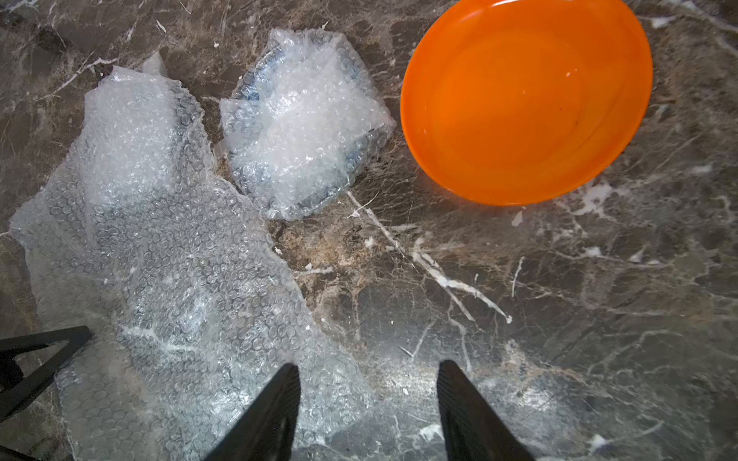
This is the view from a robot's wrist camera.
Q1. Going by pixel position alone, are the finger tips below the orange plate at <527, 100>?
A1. Yes.

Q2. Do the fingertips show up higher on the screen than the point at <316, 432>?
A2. Yes.

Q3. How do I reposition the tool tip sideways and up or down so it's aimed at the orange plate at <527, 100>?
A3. 11.6cm to the right and 8.2cm up.

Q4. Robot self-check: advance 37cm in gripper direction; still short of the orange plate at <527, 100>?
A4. No.

